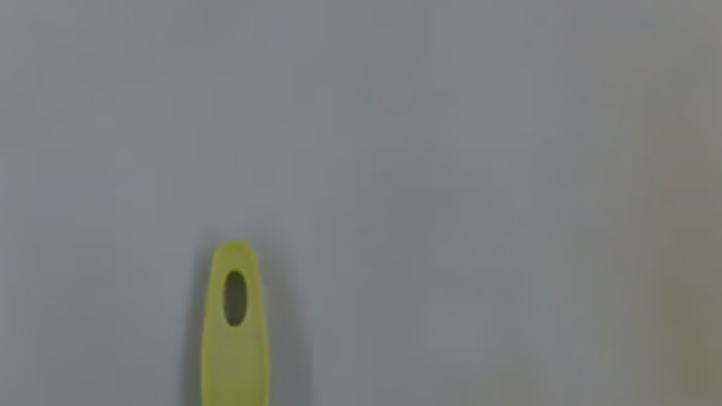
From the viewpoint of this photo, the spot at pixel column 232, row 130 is 28.7 cm away.
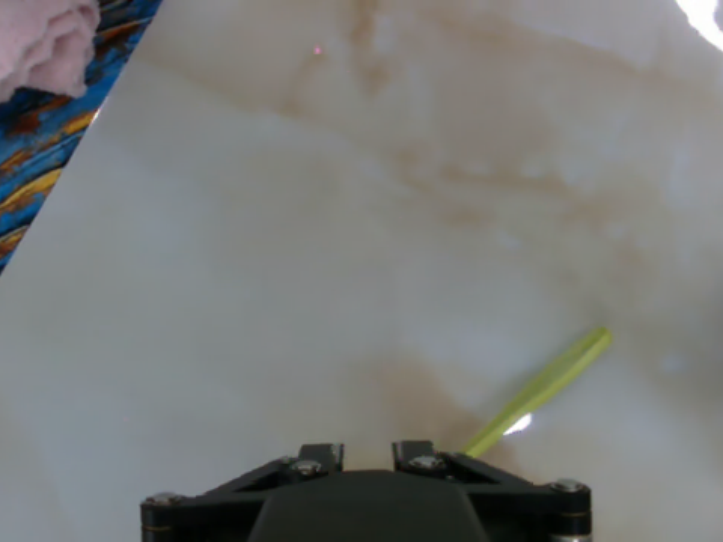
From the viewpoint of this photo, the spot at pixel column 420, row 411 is 33.1 cm away.
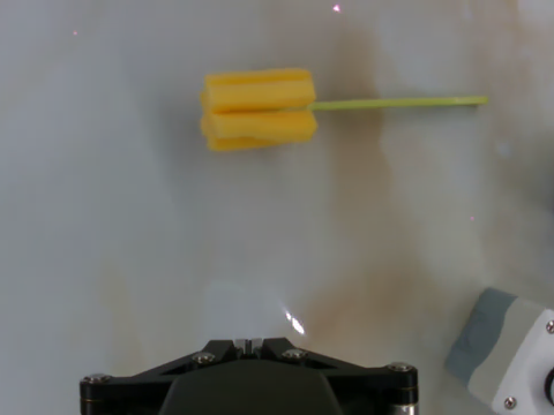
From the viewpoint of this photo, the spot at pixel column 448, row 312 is 39.2 cm away.
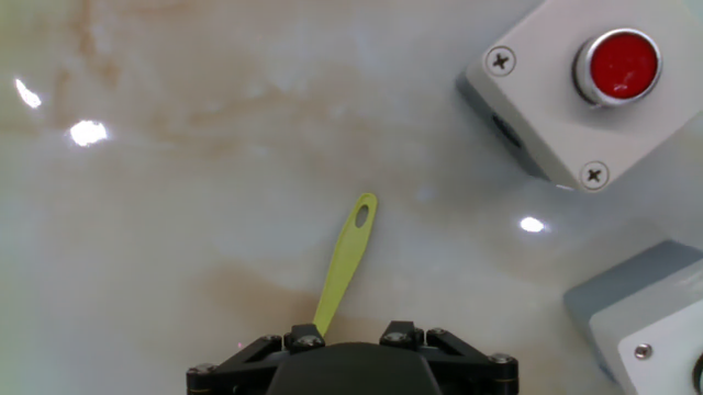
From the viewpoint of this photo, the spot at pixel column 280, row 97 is 28.6 cm away.
